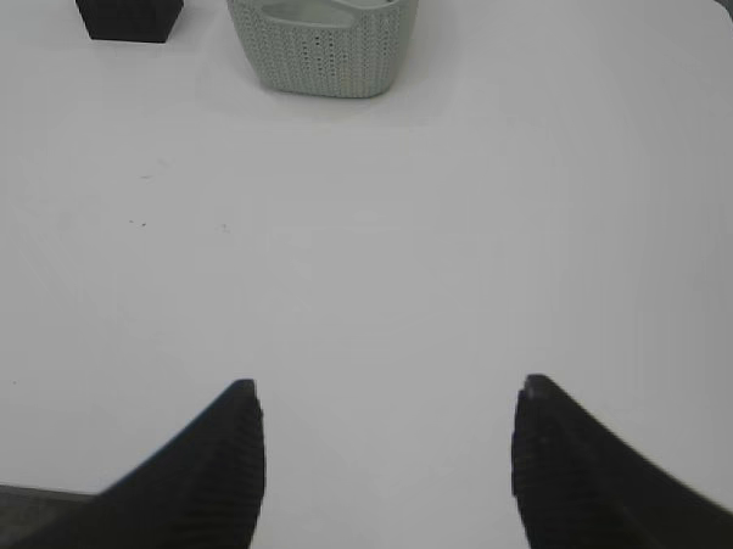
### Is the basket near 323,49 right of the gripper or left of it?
left

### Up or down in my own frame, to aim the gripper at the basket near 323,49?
up

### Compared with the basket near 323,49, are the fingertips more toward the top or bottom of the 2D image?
bottom

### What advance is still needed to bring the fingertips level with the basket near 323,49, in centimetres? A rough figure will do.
around 40 cm

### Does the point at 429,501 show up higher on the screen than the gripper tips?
no

